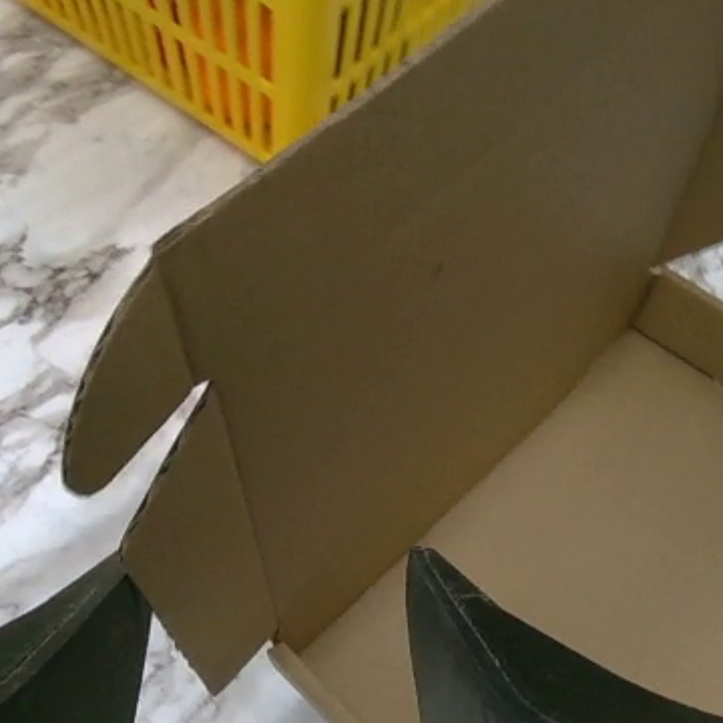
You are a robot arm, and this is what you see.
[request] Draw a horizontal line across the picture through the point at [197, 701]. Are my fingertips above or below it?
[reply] above
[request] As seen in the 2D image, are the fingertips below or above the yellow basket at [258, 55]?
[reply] below
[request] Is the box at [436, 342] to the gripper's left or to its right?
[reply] right
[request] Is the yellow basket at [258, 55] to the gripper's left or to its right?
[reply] left
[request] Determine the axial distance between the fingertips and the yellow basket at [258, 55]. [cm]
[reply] approximately 29.0 cm
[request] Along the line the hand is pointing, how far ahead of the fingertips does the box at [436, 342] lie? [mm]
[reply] approximately 66 mm
